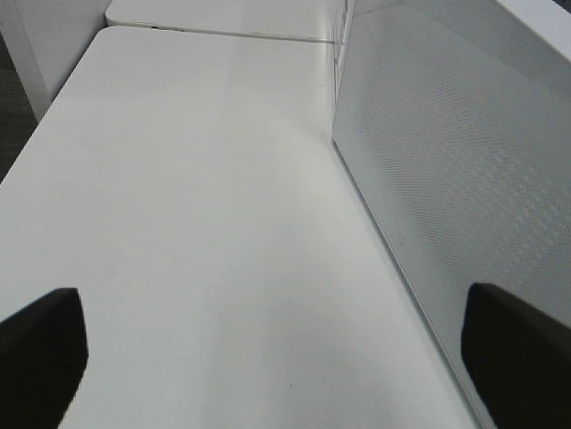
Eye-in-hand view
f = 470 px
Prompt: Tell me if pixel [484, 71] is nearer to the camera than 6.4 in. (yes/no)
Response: no

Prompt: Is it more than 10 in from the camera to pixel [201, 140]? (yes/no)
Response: yes

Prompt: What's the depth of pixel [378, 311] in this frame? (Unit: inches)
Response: Roughly 16.3 in.

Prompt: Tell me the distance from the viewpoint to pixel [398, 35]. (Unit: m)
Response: Looks like 0.371 m.

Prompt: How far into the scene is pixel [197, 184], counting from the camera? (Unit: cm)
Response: About 50.2 cm.

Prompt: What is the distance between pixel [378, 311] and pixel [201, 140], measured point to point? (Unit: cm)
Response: Somewhere around 27.9 cm.

